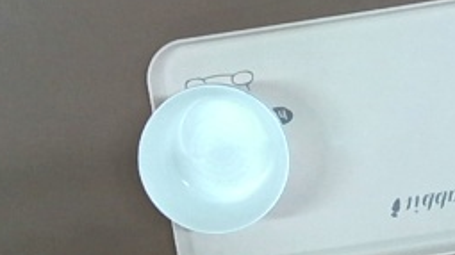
required jaw opening for the white bowl-shaped cup at column 215, row 161 ... 11.9 cm
the white bowl-shaped cup at column 215, row 161 depth estimate ... 58.5 cm
the tray at column 420, row 107 z-depth ... 59.5 cm
3D dist the white bowl-shaped cup at column 215, row 161 to the tray at column 420, row 107 ... 18.1 cm
